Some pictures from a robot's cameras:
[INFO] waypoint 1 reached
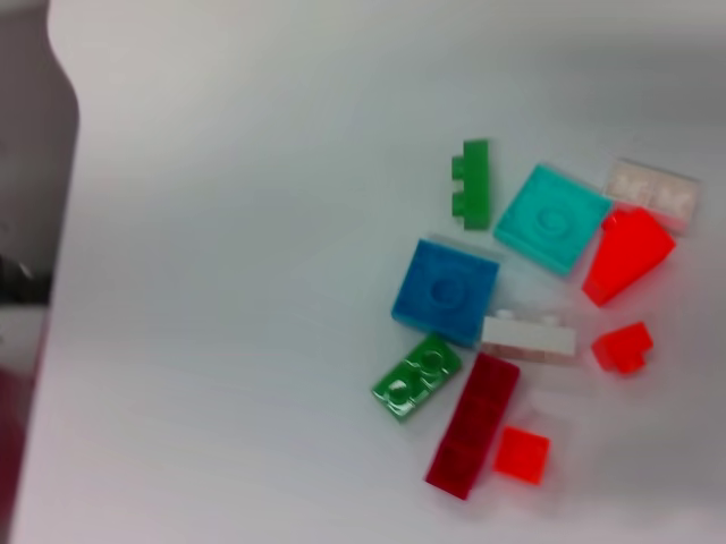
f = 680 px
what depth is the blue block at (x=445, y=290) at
Around 24.7 cm.
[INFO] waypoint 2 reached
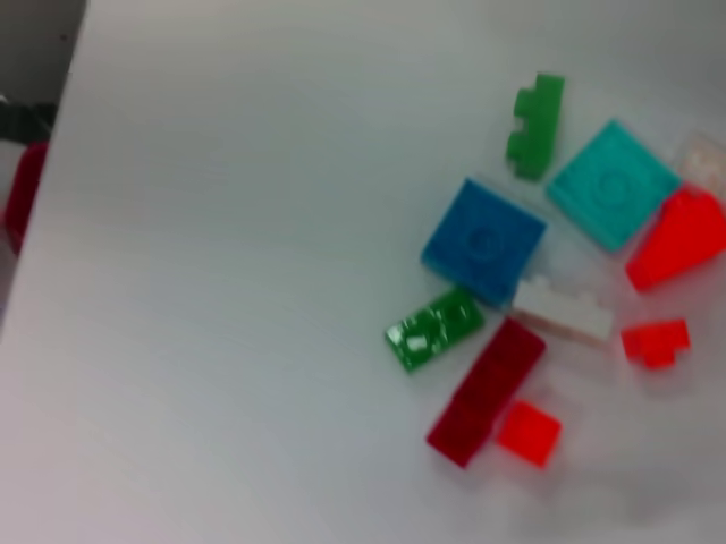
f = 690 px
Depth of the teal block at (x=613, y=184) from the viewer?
Around 23.4 cm.
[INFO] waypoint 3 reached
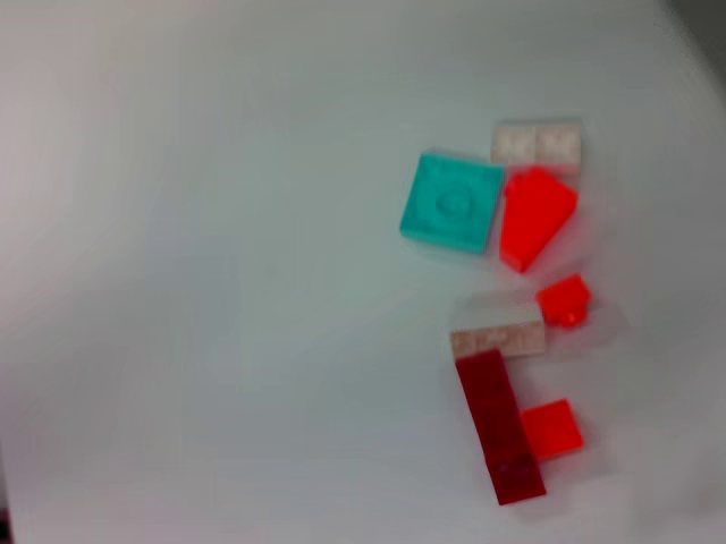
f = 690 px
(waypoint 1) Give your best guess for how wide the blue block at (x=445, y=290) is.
Around 3.2 cm.
